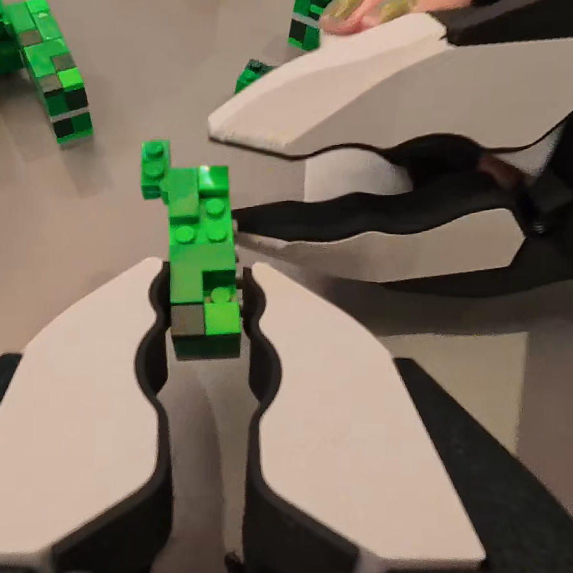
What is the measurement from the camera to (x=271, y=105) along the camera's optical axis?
0.416 feet

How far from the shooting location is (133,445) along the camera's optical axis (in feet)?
0.24

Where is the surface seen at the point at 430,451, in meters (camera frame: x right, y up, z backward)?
(0.020, -0.025, -0.080)

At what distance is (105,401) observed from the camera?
0.08 m

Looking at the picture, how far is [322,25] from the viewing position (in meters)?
0.15

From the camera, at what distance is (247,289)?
12.0 cm

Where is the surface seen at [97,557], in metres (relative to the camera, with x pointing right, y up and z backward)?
(-0.024, -0.035, -0.063)

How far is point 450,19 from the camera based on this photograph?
12.3 centimetres

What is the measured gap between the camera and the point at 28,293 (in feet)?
0.58

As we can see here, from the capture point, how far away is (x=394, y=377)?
0.09 meters

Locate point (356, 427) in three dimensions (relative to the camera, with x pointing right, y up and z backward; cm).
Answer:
(1.0, -2.2, -8.2)

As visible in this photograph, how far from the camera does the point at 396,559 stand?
64 mm
